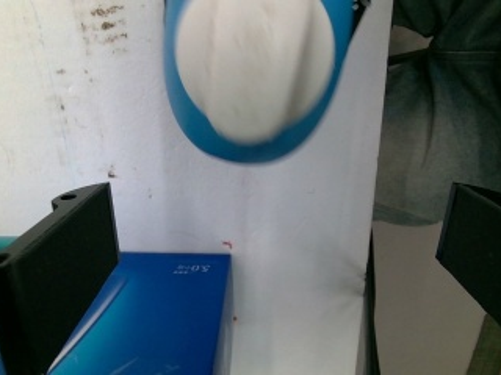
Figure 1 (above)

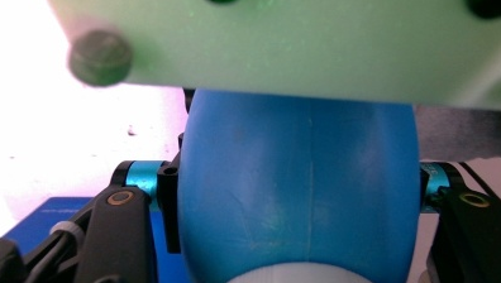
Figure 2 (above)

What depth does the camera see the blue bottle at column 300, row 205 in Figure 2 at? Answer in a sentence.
The camera sees the blue bottle at column 300, row 205 in Figure 2 at a depth of 2.4 inches.
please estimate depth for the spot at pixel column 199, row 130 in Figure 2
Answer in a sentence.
Looking through the camera, the spot at pixel column 199, row 130 in Figure 2 is about 2.8 inches away.
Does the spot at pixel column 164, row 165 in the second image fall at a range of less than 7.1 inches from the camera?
Yep
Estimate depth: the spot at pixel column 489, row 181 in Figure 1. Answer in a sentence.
The depth at the spot at pixel column 489, row 181 in Figure 1 is 15.2 inches.
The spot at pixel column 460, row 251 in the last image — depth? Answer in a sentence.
The spot at pixel column 460, row 251 in the last image has a depth from the camera of 2.5 inches.
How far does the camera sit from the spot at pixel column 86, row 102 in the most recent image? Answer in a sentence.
The distance between the camera and the spot at pixel column 86, row 102 in the most recent image comes out to 11.3 inches.
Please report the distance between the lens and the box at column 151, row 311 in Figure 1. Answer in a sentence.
The distance between the camera and the box at column 151, row 311 in Figure 1 comes out to 10.8 inches.
